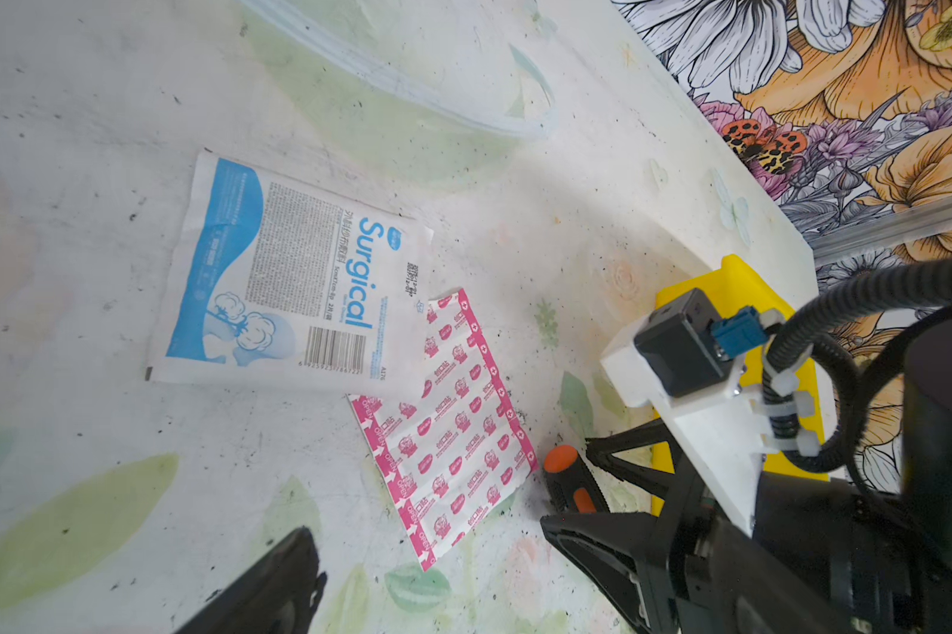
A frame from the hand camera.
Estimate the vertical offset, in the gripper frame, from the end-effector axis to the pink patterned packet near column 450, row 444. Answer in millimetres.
68 down
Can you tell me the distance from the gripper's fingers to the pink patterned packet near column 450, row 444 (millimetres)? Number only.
134
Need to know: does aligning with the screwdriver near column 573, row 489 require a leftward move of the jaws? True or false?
False
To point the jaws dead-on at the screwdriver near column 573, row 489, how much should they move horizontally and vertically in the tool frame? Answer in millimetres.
35 right; 102 down
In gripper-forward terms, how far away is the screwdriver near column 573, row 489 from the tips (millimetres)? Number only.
111
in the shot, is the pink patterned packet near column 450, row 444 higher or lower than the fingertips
Higher
